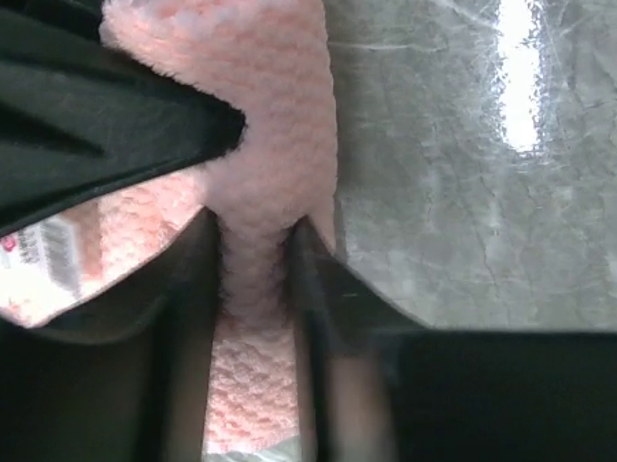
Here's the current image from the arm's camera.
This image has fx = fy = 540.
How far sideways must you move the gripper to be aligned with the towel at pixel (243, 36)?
0.1 inches left
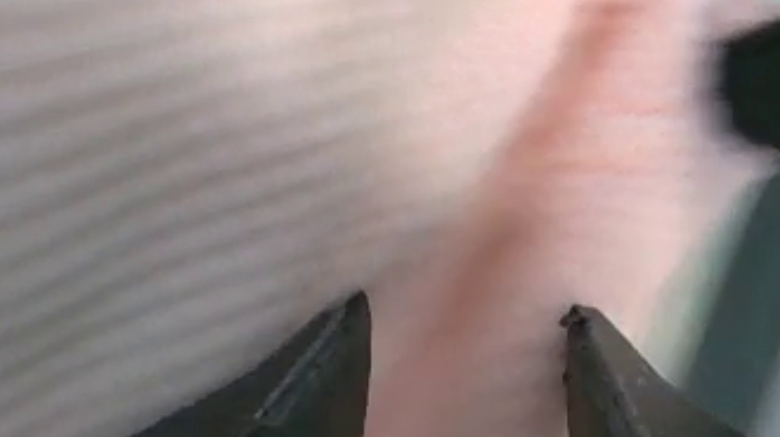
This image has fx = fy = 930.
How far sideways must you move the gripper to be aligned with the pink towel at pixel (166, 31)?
1.4 inches left
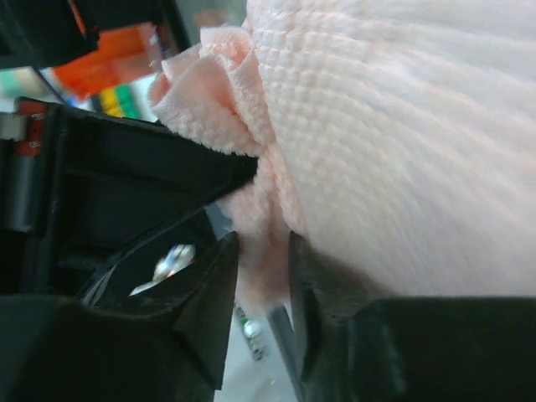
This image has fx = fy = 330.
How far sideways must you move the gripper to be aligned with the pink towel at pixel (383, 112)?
1.3 inches right
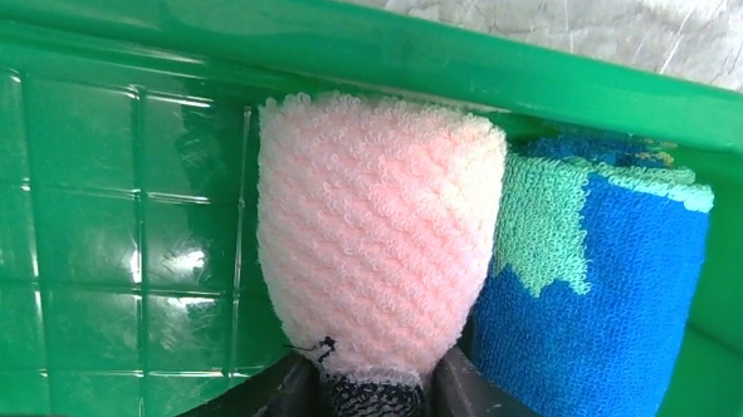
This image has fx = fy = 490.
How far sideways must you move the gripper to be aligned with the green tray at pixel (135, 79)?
2.4 inches left
